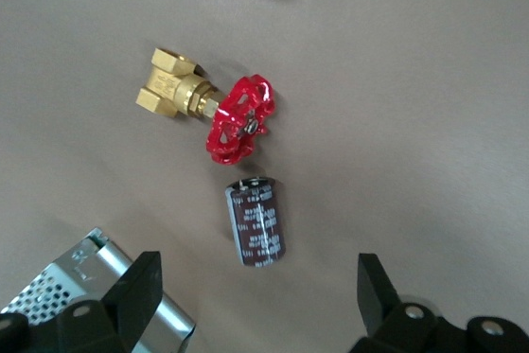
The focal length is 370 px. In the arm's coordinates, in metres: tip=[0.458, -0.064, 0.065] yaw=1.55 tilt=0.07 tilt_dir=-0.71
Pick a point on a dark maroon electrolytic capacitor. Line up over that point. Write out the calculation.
Dark maroon electrolytic capacitor: pixel (255, 222)
Going straight down, the gripper lands at: (268, 232)
Gap right in the image: about -0.007 m
Gap up in the image: about 0.006 m
Image right, in the arm's axes = (cos(yaw), sin(yaw)) = (cos(1.55), sin(1.55)) = (0.021, 1.000)
Image up, in the arm's axes = (-sin(yaw), cos(yaw)) = (-1.000, 0.021)
Move = gap right * image right + gap up * image up = -0.007 * (0.021, 1.000) + 0.006 * (-1.000, 0.021) = (-0.006, -0.007) m
New position = tip + move = (0.458, -0.064) + (-0.006, -0.007) = (0.452, -0.071) m
Distance to move = sqrt((-0.006)^2 + (-0.007)^2) = 0.009 m
Lined up to begin with (within 0.02 m)? 0.009 < 0.02, so yes
